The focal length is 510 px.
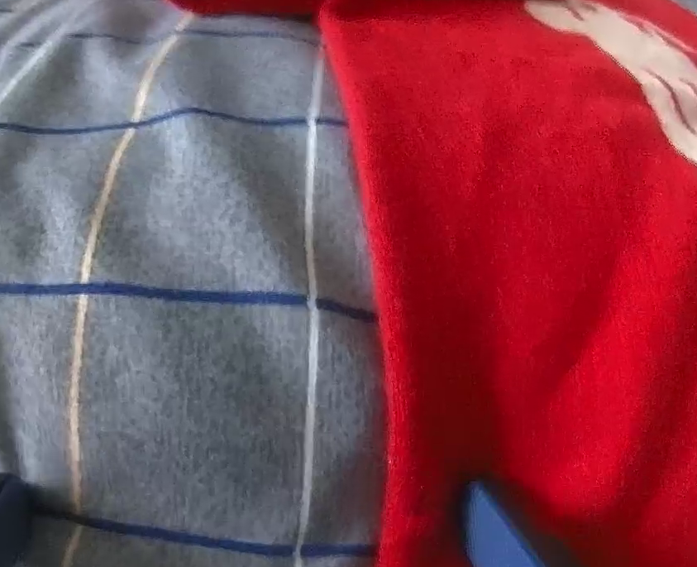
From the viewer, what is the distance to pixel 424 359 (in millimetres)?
94

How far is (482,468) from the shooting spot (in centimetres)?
9.3

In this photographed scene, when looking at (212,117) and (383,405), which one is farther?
(212,117)

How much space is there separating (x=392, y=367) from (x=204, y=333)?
0.117 feet

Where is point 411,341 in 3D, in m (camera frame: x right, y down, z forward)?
(0.012, 0.011, 0.095)

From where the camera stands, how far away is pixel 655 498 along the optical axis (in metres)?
0.089

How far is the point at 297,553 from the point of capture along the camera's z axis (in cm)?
8.0

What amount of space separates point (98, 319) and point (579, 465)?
3.98 inches

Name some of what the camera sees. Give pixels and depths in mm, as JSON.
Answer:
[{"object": "red sweater", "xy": [600, 251], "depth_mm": 111}, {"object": "grey checked bed cover", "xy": [48, 251], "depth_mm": 96}]

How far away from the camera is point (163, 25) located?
0.155m

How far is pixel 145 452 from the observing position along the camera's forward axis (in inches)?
3.26

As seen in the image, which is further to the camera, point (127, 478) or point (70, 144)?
point (70, 144)

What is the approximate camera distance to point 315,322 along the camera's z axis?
0.315 feet

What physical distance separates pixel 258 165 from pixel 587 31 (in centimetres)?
17.6

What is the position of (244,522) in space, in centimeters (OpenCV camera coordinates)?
(-1.7, 4.2, 8.1)

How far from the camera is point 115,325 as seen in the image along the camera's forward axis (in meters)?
0.091

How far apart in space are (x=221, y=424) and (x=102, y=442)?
2.3 cm
